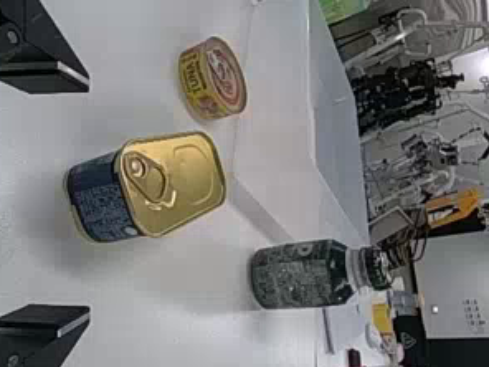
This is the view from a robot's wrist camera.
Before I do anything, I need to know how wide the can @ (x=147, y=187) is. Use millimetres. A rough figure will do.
around 55 mm
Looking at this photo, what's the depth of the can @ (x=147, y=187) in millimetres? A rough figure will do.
around 199 mm
